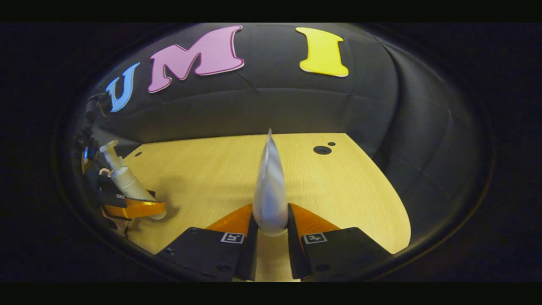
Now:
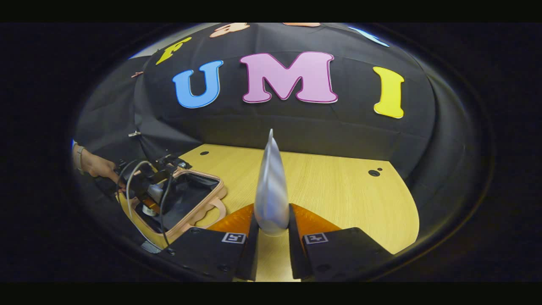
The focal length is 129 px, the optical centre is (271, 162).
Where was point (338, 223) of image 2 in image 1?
hidden
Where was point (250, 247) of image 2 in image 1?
on the gripper
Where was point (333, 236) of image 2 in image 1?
on the gripper
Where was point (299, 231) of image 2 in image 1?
on the gripper
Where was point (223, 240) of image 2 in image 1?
on the gripper
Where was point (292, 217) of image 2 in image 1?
on the gripper
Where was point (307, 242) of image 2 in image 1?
on the gripper
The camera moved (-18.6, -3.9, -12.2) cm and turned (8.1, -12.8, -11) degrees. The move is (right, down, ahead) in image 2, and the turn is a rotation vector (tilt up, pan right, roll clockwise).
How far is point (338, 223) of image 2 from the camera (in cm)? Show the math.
Same point in image 1: hidden, so can't triangulate
Depth ≈ 25.9 cm
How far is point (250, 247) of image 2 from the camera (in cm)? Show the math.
Same point in image 1: it moves with the camera, so can't triangulate
Depth ≈ 6.3 cm
